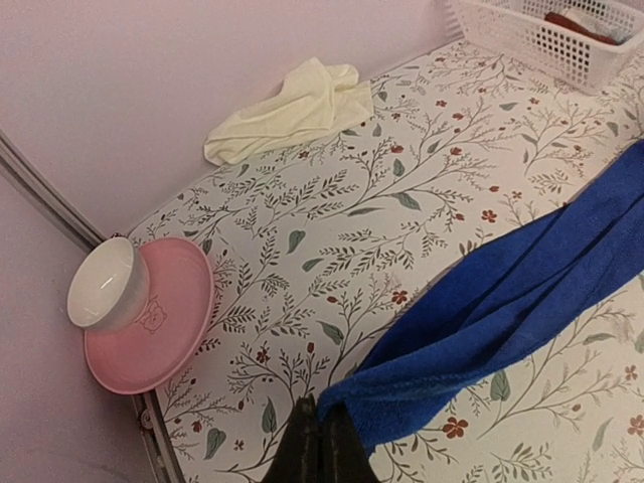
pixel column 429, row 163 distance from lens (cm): 38.8
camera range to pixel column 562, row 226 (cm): 27.8
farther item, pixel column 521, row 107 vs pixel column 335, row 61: pixel column 335, row 61
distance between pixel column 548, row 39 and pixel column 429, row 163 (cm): 29.0
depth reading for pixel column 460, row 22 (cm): 50.4
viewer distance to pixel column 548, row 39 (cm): 36.8
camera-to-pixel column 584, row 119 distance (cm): 35.8
